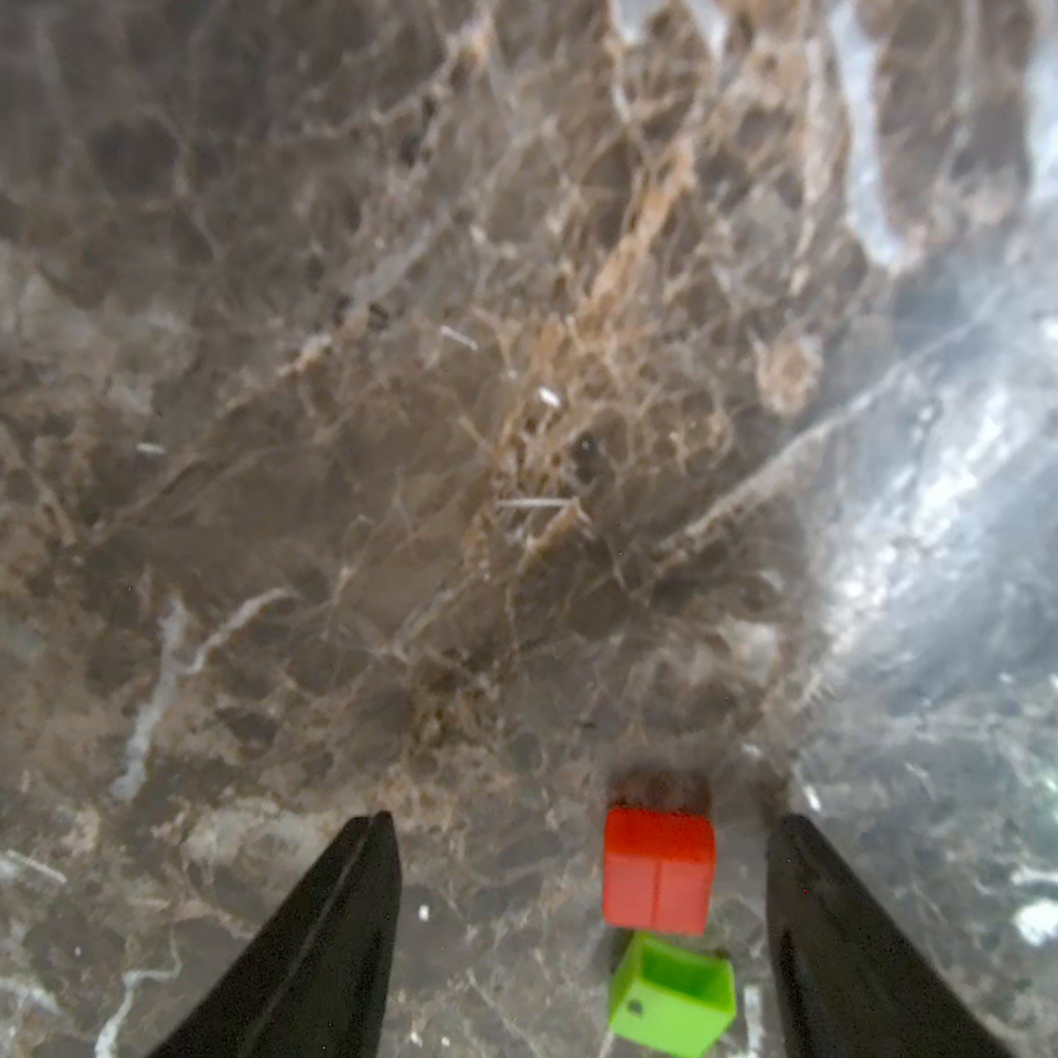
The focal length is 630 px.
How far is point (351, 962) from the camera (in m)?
0.067
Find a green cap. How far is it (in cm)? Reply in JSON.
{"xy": [672, 994], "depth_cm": 10.7}
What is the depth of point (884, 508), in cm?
7.8
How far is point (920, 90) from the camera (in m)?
0.061
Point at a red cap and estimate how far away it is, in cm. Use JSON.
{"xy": [658, 868], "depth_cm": 9.5}
